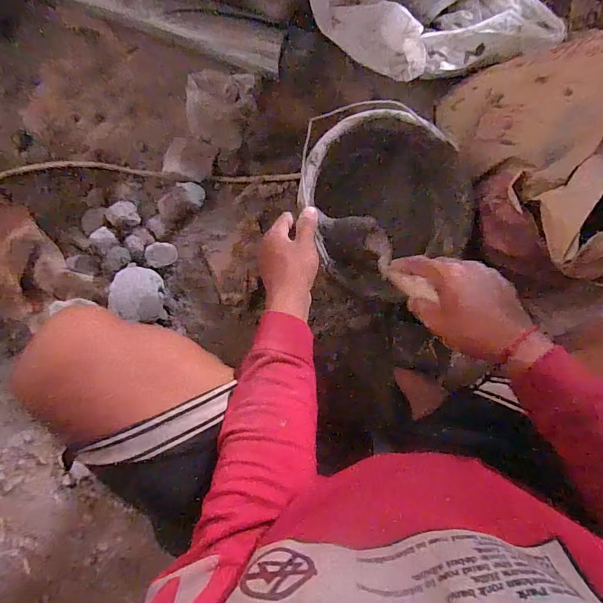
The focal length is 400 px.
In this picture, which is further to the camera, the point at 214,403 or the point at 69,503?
the point at 69,503

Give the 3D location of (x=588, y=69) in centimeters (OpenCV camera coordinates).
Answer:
(32.3, -26.1, 43.1)

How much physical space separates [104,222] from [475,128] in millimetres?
584

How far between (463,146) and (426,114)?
11.4cm

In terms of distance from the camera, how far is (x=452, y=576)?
0.227 metres

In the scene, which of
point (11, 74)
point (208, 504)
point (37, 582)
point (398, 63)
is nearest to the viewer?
point (208, 504)

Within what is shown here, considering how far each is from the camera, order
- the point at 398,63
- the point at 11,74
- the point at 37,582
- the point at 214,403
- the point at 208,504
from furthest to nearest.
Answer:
the point at 37,582 → the point at 11,74 → the point at 398,63 → the point at 214,403 → the point at 208,504

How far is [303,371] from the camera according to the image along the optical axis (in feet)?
1.330

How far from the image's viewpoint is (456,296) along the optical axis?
37.7 cm

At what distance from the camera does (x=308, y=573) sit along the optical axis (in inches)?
9.62

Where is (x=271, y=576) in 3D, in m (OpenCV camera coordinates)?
(-0.018, 0.168, 0.244)

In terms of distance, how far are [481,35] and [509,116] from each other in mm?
145

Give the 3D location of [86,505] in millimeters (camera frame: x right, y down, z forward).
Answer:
(-385, 366, 731)

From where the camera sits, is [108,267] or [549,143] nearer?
[549,143]

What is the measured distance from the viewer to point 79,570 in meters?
0.714

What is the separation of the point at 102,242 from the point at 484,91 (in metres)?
0.616

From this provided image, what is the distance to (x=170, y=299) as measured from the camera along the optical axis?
69.7cm

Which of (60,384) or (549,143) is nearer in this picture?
(60,384)

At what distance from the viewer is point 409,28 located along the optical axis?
521 mm

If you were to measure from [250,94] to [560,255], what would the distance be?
508mm

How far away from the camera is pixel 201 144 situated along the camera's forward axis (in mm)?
640

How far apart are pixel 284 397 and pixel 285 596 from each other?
6.84 inches

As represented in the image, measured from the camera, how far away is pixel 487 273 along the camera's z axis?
14.94 inches
